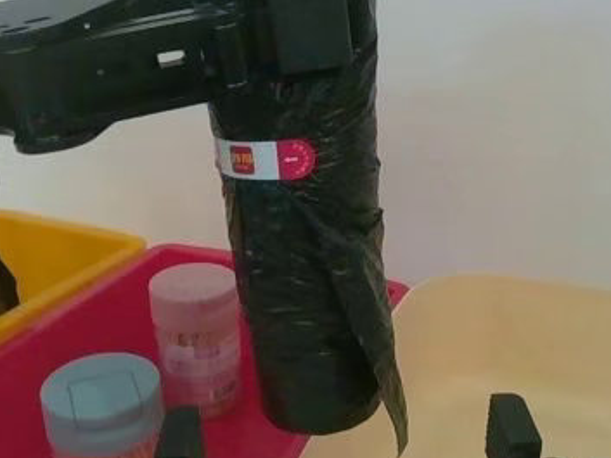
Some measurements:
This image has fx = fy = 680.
point (566, 95) distance from lens - 433 mm
direct distance point (120, 235)–point (37, 453) - 168 mm
foreground pick, point (90, 313) vs point (428, 270) - point (90, 313)
